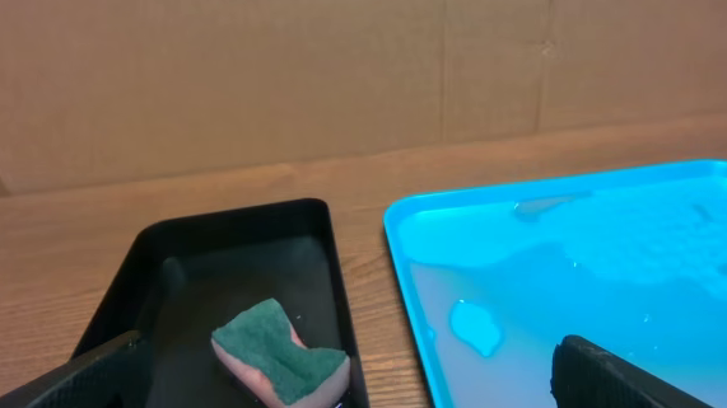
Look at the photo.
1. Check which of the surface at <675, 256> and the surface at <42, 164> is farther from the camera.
the surface at <42, 164>
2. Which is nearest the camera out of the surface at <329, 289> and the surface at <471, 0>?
the surface at <329, 289>
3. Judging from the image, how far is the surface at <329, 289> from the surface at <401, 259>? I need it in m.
approx. 0.073 meters
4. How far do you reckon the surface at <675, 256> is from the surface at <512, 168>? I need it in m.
approx. 0.212 meters
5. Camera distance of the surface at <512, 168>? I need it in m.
approx. 0.534 meters
